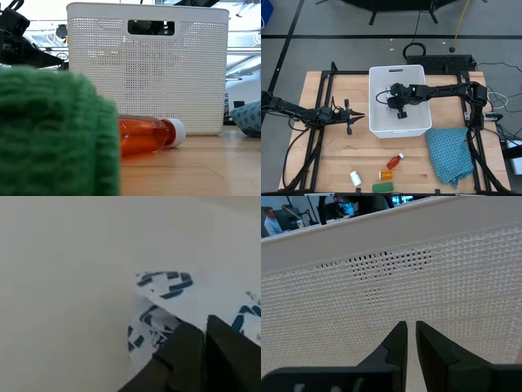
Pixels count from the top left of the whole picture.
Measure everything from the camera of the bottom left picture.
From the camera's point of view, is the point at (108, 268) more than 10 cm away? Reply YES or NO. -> YES
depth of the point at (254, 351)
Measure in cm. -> roughly 7 cm
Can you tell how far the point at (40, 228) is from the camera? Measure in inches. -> roughly 7 in
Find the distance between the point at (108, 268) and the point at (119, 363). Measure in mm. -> roughly 50 mm
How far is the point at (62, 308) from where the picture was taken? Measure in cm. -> roughly 18 cm
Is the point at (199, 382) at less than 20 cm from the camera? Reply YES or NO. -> YES
